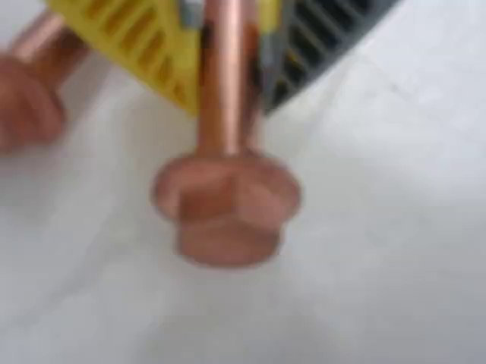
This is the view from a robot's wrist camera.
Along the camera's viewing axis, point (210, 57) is 8.4 cm out.
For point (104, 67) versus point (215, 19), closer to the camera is point (215, 19).
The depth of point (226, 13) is 8.5 cm.
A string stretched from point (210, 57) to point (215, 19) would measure 1.0 cm.
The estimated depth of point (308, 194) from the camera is 14.3 cm.
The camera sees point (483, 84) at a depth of 12.0 cm.
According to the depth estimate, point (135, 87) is 13.1 cm from the camera.
